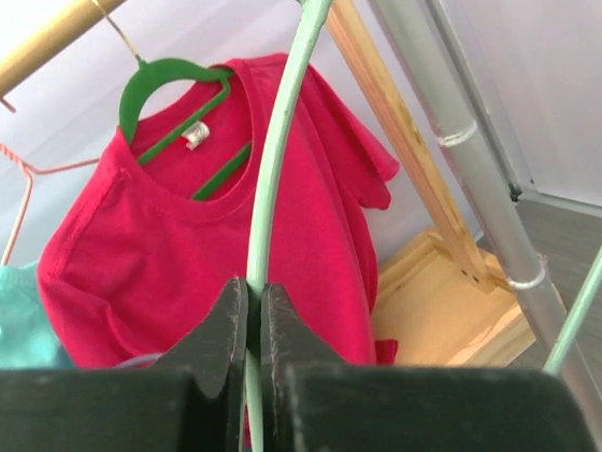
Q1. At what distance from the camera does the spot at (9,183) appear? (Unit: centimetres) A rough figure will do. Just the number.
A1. 52

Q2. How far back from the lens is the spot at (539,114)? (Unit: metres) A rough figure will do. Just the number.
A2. 0.66

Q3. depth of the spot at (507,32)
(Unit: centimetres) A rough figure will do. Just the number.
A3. 60

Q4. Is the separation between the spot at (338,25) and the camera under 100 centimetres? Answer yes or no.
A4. yes

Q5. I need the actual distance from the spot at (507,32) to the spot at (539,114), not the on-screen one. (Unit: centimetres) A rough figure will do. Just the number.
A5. 12

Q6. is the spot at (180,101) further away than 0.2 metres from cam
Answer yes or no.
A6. yes

